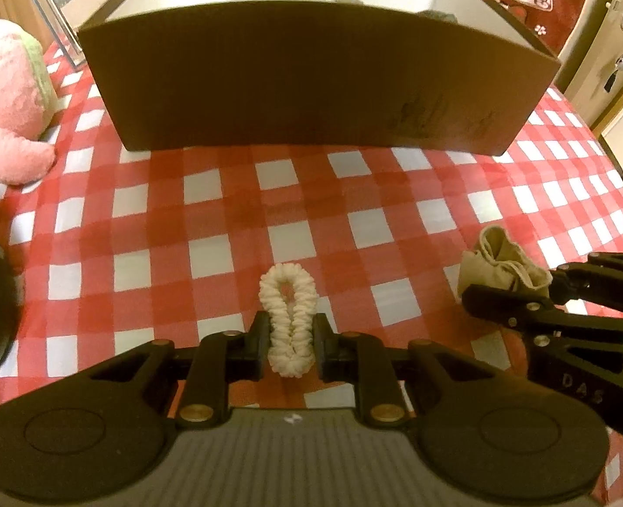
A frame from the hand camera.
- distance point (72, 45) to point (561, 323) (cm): 49.7
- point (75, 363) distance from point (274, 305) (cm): 13.5
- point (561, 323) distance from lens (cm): 10.3
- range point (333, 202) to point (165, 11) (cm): 16.4
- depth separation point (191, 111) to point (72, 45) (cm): 4.7
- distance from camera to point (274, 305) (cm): 15.2
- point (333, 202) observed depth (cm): 22.2
